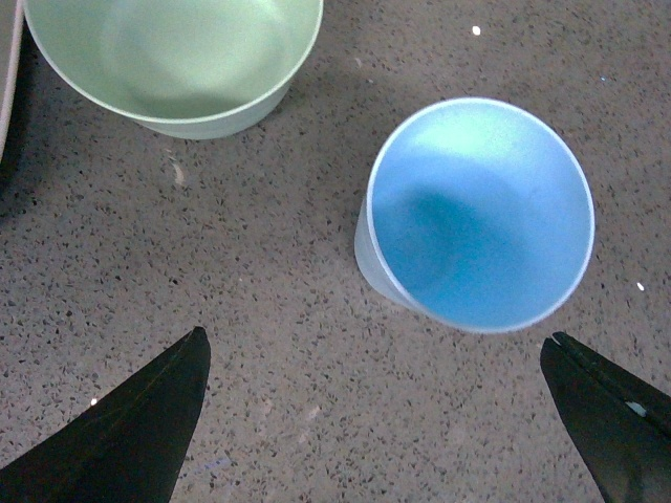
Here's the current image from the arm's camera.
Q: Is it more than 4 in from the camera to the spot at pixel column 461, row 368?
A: yep
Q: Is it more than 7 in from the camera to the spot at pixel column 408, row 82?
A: yep
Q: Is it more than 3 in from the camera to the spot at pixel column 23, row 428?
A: yep
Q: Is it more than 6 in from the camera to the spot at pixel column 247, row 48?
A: yep
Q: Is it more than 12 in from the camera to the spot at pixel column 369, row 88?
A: nope
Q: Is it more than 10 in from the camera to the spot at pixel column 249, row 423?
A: nope
